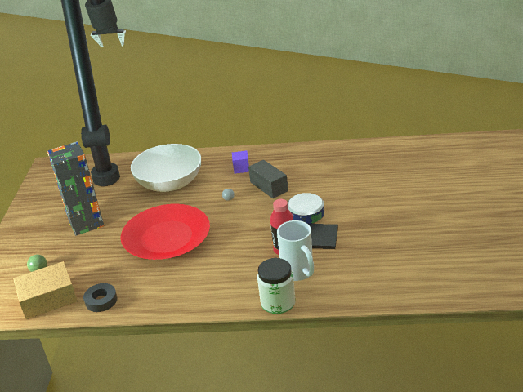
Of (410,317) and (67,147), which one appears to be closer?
(410,317)

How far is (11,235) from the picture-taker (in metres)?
1.741

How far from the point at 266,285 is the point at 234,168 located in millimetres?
528

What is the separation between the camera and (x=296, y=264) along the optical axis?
149.1 centimetres

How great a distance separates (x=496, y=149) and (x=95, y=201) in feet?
3.290

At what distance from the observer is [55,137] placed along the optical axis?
396.3 centimetres

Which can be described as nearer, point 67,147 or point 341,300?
point 341,300

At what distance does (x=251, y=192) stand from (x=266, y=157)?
6.35 inches

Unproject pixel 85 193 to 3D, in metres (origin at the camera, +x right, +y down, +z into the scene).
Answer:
(-0.403, -0.005, 1.671)

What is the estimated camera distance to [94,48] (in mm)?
4925

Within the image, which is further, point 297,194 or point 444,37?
point 444,37

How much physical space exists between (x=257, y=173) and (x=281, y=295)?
0.445m

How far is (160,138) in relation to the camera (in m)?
3.851

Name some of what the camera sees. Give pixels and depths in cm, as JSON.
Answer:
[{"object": "box", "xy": [44, 290], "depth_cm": 149.0}, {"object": "jar", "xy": [276, 286], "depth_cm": 139.7}]

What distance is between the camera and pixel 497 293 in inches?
56.45

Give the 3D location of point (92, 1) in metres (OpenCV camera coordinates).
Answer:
(-0.457, -0.528, 1.975)

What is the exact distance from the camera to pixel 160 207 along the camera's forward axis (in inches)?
68.65

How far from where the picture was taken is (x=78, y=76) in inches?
68.95
